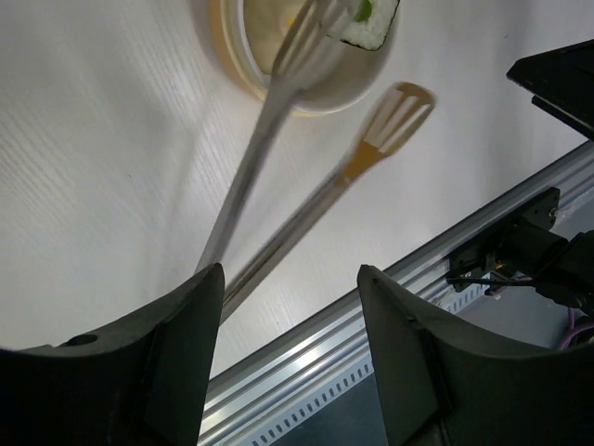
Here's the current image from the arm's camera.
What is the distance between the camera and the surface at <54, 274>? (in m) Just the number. 0.248
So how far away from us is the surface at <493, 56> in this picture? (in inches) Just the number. 13.9
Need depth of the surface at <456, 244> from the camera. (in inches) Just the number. 17.8
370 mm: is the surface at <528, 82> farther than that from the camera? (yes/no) no
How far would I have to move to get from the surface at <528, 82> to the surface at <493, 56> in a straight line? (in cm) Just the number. 14.6
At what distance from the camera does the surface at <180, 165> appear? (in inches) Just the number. 10.2
